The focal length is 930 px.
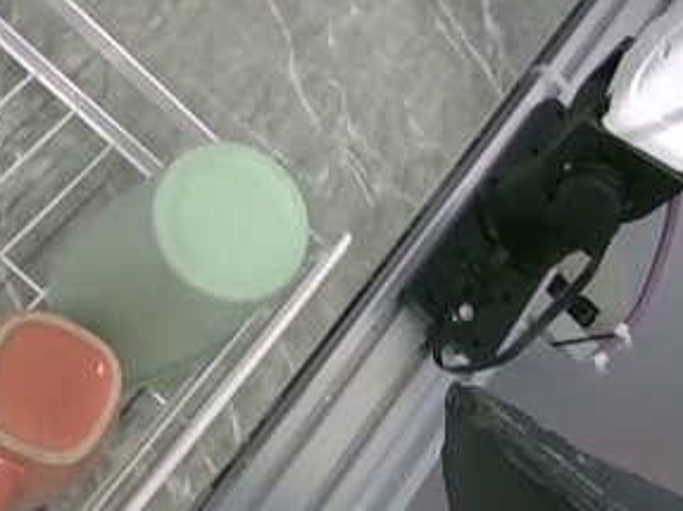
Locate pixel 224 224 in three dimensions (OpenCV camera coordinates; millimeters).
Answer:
(-42, -11, 329)

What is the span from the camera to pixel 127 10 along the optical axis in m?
0.535

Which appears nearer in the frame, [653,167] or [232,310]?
[232,310]

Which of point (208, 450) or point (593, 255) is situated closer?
point (208, 450)

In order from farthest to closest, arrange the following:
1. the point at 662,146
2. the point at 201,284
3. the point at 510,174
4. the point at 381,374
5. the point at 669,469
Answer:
1. the point at 669,469
2. the point at 510,174
3. the point at 381,374
4. the point at 662,146
5. the point at 201,284

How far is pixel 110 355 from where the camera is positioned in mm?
324

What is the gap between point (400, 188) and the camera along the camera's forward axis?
1.952ft

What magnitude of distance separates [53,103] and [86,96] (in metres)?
0.019

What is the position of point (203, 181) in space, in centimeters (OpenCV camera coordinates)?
(-4.9, -2.6, 33.0)

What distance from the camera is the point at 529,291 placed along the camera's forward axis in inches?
23.61

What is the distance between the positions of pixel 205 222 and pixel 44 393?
0.082 metres

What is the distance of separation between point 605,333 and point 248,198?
14.51 inches

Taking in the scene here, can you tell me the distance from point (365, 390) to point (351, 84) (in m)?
0.195

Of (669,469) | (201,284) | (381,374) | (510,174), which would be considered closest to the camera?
(201,284)

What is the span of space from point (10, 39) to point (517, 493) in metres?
0.453

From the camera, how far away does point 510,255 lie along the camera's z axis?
0.592 meters

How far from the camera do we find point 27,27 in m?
0.501

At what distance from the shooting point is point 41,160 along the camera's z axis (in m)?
0.484

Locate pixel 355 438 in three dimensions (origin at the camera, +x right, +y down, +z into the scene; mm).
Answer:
(7, 104, 531)

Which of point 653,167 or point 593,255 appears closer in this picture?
point 653,167

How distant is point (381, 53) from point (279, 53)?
0.075 metres

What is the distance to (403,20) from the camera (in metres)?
0.635

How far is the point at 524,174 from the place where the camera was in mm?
565
